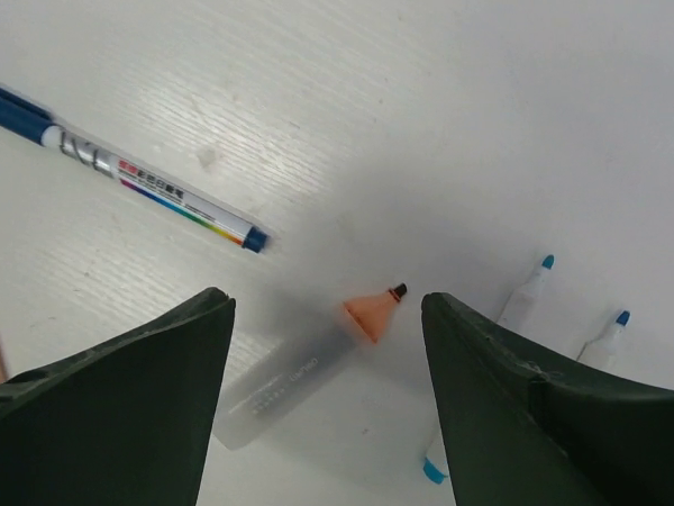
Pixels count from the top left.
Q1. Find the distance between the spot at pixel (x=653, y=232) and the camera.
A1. approximately 19.5 centimetres

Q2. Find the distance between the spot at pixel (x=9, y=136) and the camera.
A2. approximately 18.4 centimetres

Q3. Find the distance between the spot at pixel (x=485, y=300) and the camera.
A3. approximately 19.6 centimetres

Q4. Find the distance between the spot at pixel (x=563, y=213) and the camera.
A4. approximately 19.3 centimetres

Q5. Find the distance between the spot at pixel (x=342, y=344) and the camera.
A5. approximately 19.7 centimetres

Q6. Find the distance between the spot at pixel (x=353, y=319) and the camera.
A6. approximately 19.4 centimetres

